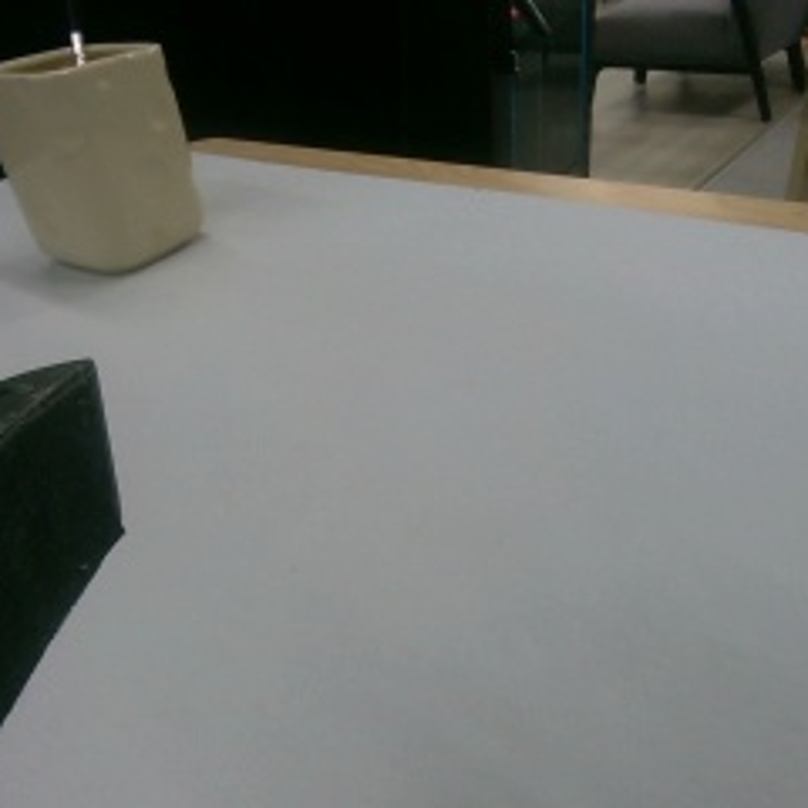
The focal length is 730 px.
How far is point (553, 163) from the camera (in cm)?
201.9
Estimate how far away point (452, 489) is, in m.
0.238
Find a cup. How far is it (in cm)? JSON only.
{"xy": [82, 119], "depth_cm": 36.5}
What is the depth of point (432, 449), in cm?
25.6
